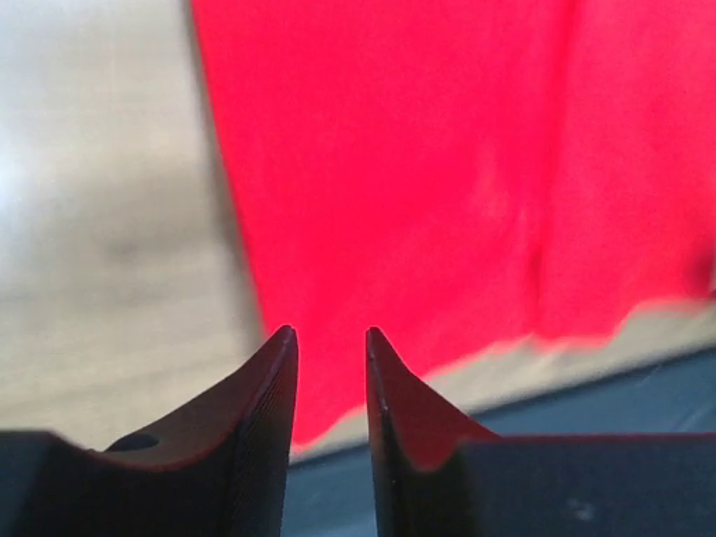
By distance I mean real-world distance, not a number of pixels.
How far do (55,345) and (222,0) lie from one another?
12.6cm

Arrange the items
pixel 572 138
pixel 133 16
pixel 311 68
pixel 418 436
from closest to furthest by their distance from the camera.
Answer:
pixel 418 436, pixel 133 16, pixel 311 68, pixel 572 138

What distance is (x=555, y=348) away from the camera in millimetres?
285

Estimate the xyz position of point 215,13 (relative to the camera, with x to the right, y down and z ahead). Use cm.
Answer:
(-4.2, -7.6, 16.2)

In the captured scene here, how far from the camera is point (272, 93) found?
0.18 metres

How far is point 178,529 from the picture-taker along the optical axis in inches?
2.05

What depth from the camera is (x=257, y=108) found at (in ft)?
0.58

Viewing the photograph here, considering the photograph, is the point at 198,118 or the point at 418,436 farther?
the point at 198,118

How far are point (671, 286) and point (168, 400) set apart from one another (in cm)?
26.1

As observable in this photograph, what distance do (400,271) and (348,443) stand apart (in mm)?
90

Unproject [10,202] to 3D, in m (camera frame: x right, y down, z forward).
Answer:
(-0.106, -0.020, 0.164)

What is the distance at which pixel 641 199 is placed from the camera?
0.26 meters

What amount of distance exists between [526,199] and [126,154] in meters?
0.16

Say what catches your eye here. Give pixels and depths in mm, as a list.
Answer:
- red cloth (460, 138): 210 mm

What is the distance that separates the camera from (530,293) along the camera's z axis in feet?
0.84

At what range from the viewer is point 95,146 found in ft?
0.55

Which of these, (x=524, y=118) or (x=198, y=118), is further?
(x=524, y=118)

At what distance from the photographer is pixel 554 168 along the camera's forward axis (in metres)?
0.23
